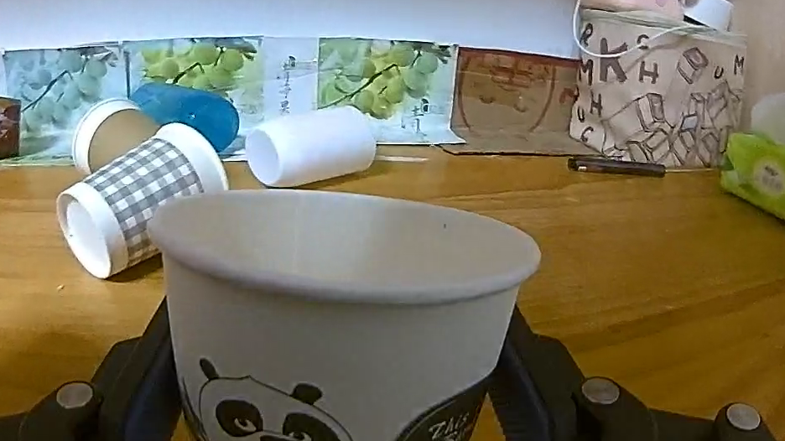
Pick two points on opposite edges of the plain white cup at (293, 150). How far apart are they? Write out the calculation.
Actual size ≈ 10.4 cm
Edge pixels: (247, 161), (371, 132)
Size in the image = √((371 − 247)² + (161 − 132)²) = 127 px
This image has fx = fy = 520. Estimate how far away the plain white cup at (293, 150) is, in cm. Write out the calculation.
Depth = focal length × actual size ÷ size in the image = 520 × 10.4 ÷ 127 = 42.6 cm
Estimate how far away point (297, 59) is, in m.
0.549
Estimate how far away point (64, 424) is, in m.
0.064
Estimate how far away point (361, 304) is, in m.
0.064
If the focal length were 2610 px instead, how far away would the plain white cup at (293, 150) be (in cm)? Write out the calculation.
Depth = focal length × actual size ÷ size in the image = 2610 × 10.4 ÷ 127 = 213.7 cm
